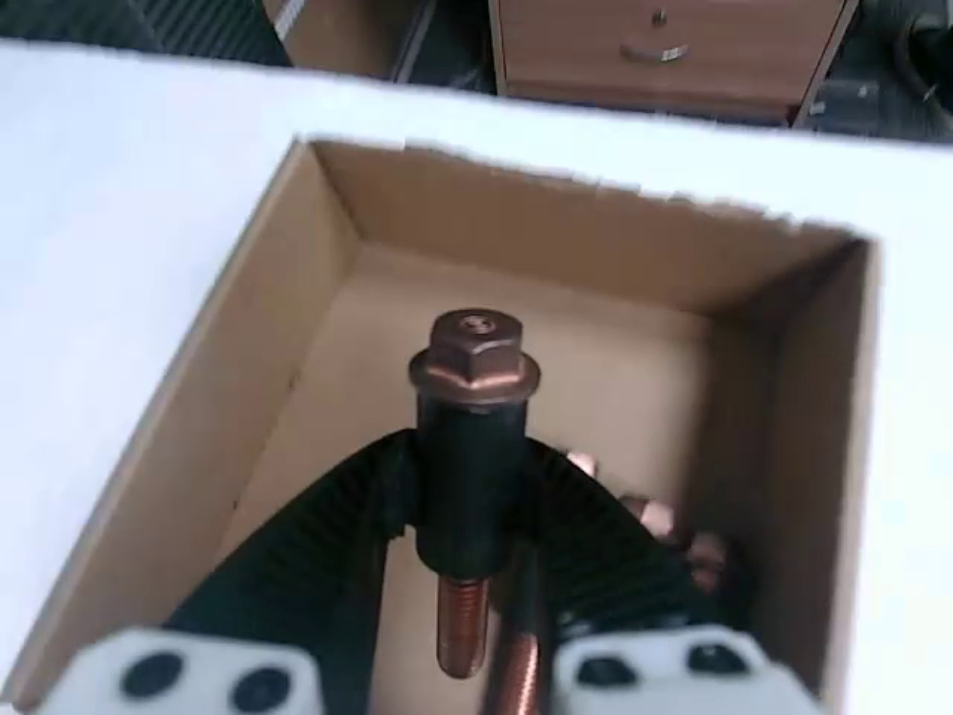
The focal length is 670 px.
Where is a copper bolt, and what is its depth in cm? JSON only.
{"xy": [462, 599], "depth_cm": 14.2}
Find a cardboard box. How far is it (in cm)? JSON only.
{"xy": [700, 335], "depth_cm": 21.7}
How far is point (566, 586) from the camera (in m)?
0.091
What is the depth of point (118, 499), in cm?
16.5
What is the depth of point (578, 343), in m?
0.218
